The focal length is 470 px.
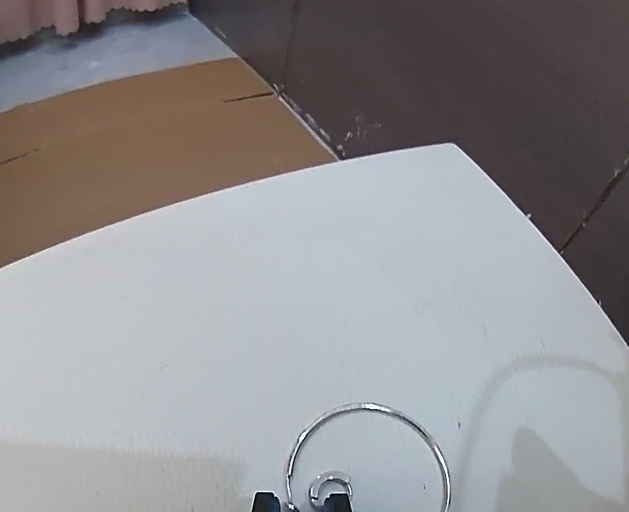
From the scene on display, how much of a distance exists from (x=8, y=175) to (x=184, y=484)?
0.946m

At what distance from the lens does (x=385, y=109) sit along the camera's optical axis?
0.815 meters

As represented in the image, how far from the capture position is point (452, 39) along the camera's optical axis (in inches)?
24.99

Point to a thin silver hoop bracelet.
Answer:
(435, 467)

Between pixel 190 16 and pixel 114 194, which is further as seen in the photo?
pixel 190 16

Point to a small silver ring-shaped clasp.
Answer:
[332,490]

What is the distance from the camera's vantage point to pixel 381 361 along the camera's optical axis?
0.152 meters

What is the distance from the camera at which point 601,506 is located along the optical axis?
0.423 feet

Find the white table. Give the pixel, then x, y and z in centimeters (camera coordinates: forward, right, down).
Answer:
(111, 352), at (13.6, -6.4, 2.8)

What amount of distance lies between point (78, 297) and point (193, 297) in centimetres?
4.1

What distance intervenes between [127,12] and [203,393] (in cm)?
169.2

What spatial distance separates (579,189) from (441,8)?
33.8cm

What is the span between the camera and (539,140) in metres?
0.562

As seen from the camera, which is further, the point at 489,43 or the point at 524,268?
the point at 489,43

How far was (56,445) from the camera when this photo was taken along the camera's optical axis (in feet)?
0.372

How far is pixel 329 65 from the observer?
2.993 ft

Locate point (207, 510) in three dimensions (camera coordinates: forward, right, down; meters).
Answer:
(0.111, -0.029, 0.067)

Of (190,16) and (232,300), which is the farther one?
(190,16)

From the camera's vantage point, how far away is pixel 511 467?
135 millimetres

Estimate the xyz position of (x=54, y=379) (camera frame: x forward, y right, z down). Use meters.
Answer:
(0.126, -0.081, 0.034)
